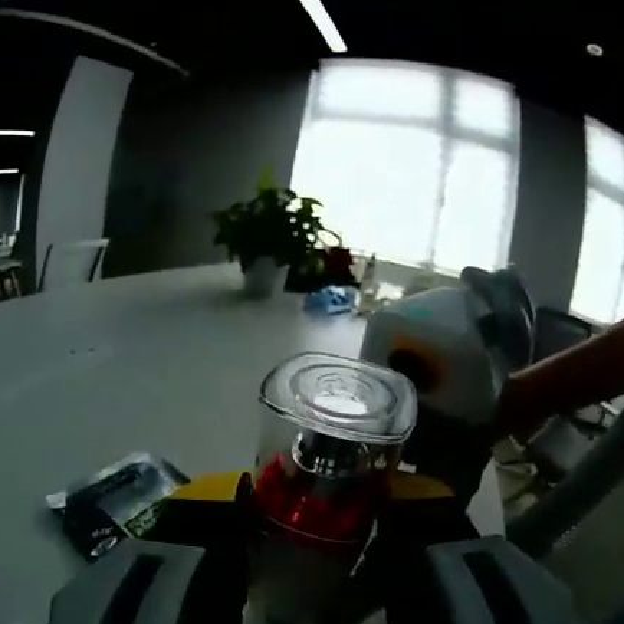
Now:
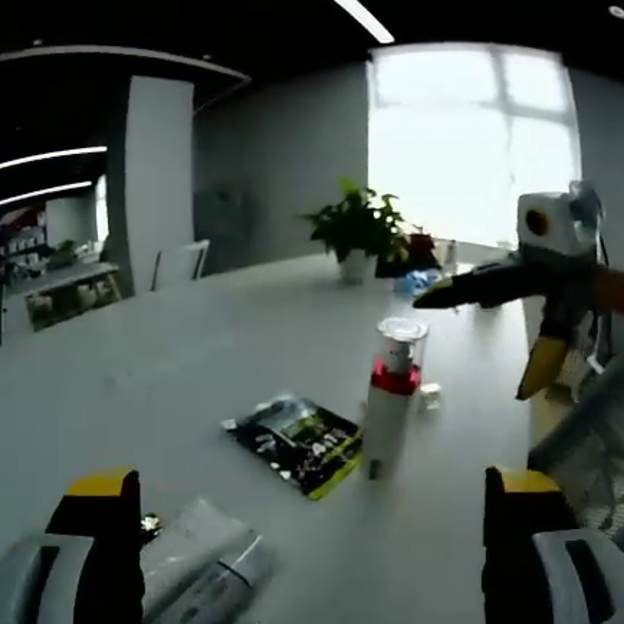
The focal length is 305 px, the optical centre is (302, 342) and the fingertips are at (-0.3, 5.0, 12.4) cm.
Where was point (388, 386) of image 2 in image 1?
[301, 524]
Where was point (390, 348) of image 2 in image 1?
[296, 439]
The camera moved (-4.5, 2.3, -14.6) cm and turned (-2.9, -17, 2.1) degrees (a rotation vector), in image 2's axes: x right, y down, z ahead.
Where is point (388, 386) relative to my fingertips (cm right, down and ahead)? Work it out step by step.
In image 1: (301, 524)
Lens distortion: too large to triangulate
Depth ≈ 22.3 cm
Right of the camera ≈ 6.5 cm
Down from the camera ≈ 3.3 cm
From the fingertips = (right, down, depth) − fingertips = (6.5, 3.3, 22.3) − (-0.3, 5.0, 12.4) = (6.8, -1.7, 9.9) cm
Between the fingers? no
